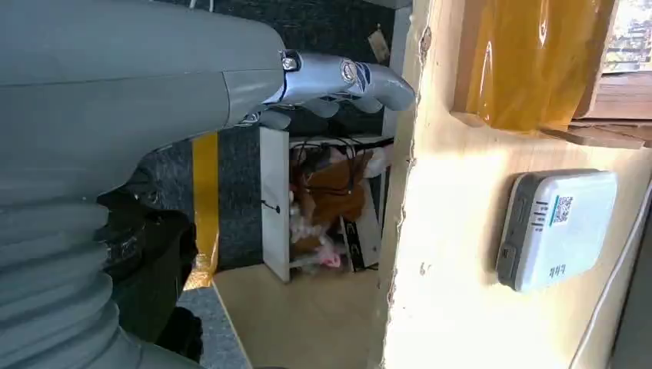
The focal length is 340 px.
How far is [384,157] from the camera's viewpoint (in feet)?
3.901

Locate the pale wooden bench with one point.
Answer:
(460, 254)

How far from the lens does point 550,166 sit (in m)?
0.296
